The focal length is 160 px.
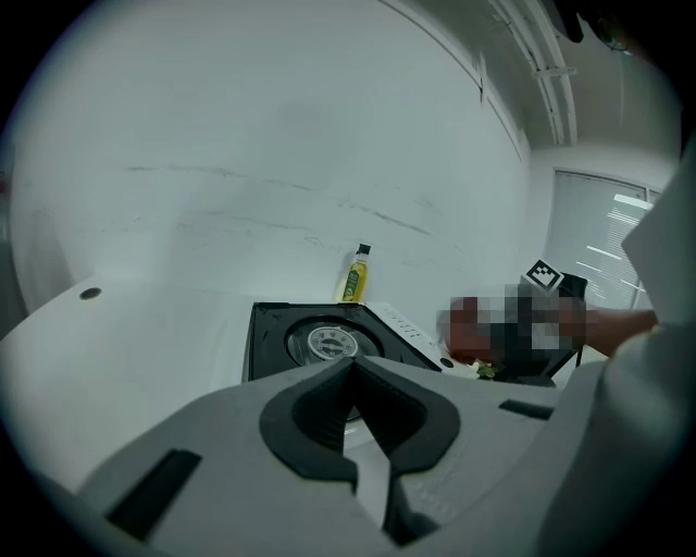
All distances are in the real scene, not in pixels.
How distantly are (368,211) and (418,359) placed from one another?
0.436 m

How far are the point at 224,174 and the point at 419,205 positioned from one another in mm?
631

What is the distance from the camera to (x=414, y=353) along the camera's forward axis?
226 mm

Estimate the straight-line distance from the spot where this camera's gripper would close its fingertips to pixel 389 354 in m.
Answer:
0.126

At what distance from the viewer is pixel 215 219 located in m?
0.330

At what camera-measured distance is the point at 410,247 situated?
620 mm

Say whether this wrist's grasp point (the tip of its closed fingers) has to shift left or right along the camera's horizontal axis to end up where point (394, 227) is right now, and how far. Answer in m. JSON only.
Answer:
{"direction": "right", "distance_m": 0.152}

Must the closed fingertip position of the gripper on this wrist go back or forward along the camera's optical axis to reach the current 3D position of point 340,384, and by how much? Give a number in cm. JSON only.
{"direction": "back", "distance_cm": 2.3}

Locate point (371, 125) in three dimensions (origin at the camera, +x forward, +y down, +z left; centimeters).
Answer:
(39.9, -47.1, -6.9)

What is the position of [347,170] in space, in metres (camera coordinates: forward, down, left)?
(0.426, -0.311, 0.005)

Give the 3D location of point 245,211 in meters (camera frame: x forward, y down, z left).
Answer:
(0.356, -0.166, 0.260)

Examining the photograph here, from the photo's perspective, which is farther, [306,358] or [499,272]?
[499,272]

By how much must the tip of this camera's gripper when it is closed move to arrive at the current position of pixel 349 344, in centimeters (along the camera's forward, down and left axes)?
(11.1, 4.1, 0.7)

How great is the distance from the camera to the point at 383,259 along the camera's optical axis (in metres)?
0.583

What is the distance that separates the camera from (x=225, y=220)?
34.2 cm

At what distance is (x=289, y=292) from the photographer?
1.569 feet

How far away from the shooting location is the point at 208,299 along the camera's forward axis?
34.1 centimetres

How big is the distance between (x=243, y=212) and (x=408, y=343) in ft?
1.523

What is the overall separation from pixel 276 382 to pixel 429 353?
23.8 centimetres

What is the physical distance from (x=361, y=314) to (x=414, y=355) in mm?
125

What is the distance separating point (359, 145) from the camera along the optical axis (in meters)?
0.411

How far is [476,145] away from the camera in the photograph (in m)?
0.609

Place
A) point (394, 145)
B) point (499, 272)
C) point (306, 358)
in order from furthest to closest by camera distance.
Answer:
point (499, 272), point (394, 145), point (306, 358)

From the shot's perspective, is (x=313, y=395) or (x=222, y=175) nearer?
(x=313, y=395)

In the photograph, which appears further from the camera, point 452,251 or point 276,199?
point 452,251

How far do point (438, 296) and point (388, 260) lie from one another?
1.439ft

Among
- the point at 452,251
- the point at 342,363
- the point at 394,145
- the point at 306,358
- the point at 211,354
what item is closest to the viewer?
the point at 342,363
